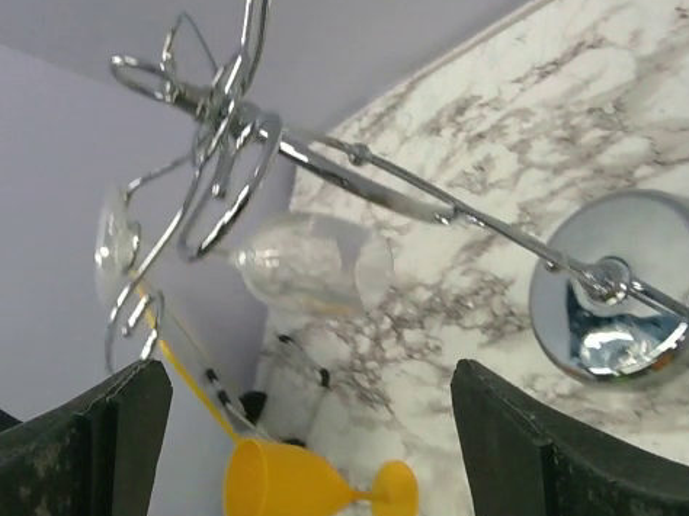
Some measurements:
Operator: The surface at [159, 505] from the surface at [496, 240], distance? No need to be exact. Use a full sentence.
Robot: The estimated distance from the surface at [496, 240] to the surface at [159, 505] is 65 cm.
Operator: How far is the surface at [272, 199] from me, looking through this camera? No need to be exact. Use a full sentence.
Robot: In this image, the depth of the surface at [272, 199] is roughly 104 cm.
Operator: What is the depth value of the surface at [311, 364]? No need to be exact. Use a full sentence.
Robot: The distance between the lens and the surface at [311, 364] is 77 cm.
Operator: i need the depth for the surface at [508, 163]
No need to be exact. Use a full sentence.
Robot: The surface at [508, 163] has a depth from the camera of 56 cm.
